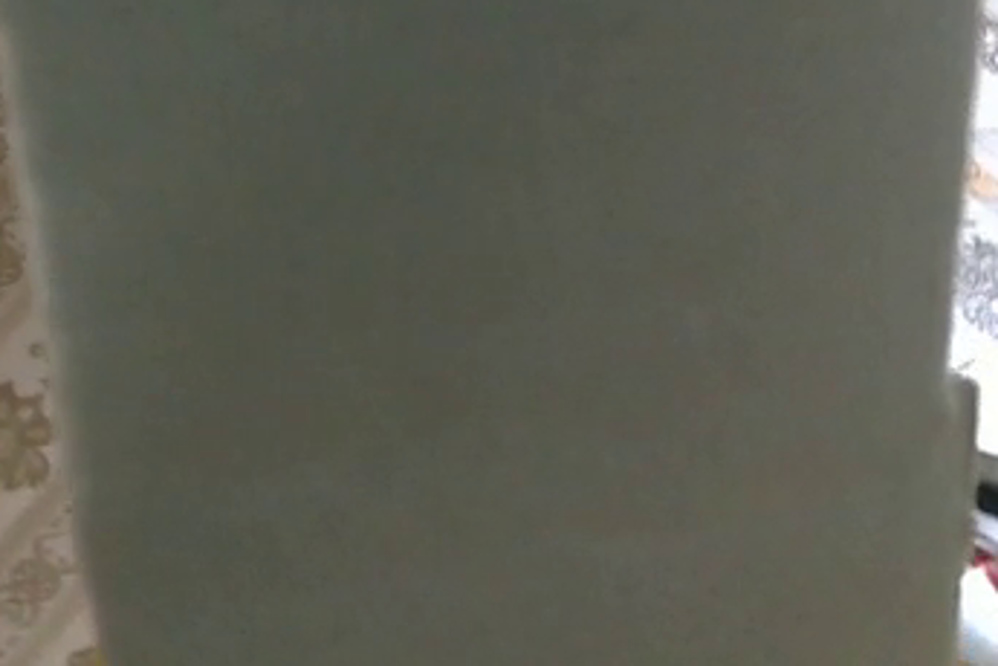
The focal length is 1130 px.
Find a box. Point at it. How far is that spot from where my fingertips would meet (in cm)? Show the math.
Where the fingertips would meet: pixel (581, 661), depth ≈ 9.3 cm
Box: pixel (501, 117), depth ≈ 5.1 cm
Ahead = object depth − fingertip depth = 5.1 − 9.3 = -4.2 cm
Right of the fingertips ≈ -0.4 cm
Down from the fingertips ≈ -4.1 cm
Total distance = √(ahead² + right² + down²) = √((-4.2)² + (-0.4)² + (-4.1)²) = 5.9 cm
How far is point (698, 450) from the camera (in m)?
0.055
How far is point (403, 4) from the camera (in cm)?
4.9
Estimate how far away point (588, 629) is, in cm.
5.6
